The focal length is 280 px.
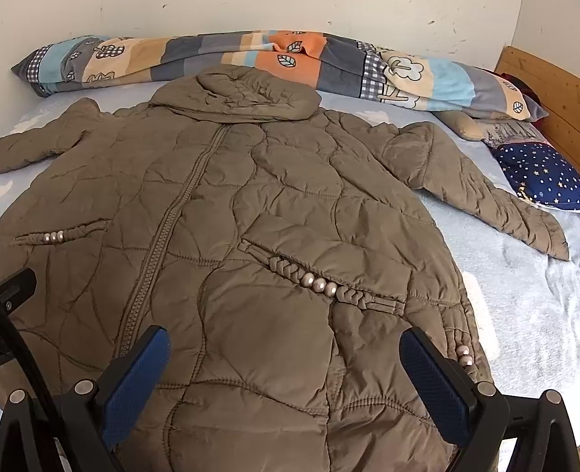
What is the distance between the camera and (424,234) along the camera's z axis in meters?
0.246

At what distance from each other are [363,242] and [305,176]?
0.327 ft

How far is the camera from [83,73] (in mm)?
568

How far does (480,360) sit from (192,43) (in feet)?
2.964

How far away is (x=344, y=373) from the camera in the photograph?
15.7cm

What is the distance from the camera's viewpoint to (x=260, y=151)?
0.319 meters

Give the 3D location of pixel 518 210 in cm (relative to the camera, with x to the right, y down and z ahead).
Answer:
(40.7, -4.9, 36.8)

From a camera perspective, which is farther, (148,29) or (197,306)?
(148,29)

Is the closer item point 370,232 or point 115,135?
point 370,232

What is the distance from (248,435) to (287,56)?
2.565 ft

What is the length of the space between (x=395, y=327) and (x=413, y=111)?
730mm

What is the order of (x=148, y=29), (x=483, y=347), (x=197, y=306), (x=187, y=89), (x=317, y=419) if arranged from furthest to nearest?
(x=148, y=29)
(x=187, y=89)
(x=483, y=347)
(x=197, y=306)
(x=317, y=419)

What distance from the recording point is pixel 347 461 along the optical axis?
119 mm

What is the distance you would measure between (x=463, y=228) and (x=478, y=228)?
3.3 centimetres

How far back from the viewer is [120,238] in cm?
20.3

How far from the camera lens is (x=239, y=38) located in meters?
0.644

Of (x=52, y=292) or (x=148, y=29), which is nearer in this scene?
(x=52, y=292)

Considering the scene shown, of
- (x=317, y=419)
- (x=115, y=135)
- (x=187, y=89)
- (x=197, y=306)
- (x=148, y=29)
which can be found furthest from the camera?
(x=148, y=29)

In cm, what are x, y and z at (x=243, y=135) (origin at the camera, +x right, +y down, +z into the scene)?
(-6.3, -13.7, 35.8)

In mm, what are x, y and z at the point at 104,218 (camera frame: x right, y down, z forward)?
(-170, -18, 214)

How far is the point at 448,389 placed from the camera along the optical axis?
0.066 meters

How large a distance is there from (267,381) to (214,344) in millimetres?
40

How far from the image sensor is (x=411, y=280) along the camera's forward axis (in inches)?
8.19
